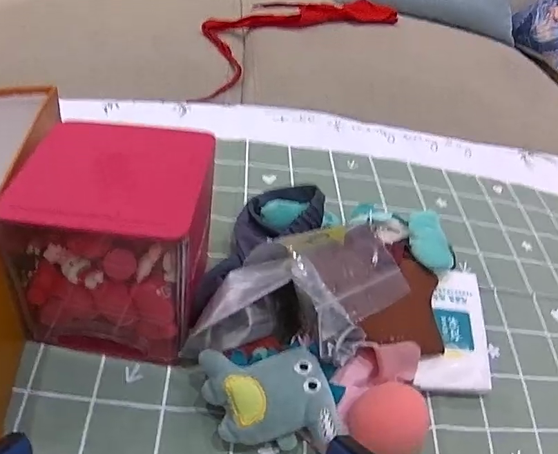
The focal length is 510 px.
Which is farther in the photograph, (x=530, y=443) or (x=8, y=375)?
(x=530, y=443)

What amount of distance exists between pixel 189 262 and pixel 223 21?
26.29 inches

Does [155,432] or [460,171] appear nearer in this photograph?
[155,432]

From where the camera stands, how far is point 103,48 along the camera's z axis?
775 millimetres

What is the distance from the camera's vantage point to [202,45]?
0.811 metres

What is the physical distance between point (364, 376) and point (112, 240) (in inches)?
7.26

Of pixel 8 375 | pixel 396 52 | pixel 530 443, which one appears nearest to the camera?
pixel 8 375

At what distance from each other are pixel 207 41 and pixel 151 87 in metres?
0.184

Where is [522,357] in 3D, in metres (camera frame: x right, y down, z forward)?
(0.213, 0.100, 0.401)

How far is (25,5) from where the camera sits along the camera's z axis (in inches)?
38.27

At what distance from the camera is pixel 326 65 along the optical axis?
79.5 centimetres

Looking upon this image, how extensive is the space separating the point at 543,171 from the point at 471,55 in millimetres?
400

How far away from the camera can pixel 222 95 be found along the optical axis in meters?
0.716

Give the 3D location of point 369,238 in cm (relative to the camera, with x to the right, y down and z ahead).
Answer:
(6.7, 0.7, 38.4)

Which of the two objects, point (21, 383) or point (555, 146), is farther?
point (555, 146)

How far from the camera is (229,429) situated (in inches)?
11.46

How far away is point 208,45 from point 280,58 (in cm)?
12.1

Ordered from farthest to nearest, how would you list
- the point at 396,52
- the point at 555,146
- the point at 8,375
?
the point at 396,52
the point at 555,146
the point at 8,375

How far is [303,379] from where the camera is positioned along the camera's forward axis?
0.308m

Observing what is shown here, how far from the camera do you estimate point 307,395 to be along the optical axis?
30.2 cm

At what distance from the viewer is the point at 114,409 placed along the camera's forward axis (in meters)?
0.309

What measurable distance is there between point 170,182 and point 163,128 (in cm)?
6.5

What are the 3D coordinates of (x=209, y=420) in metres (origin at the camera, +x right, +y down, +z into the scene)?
(-0.043, 0.124, 0.315)
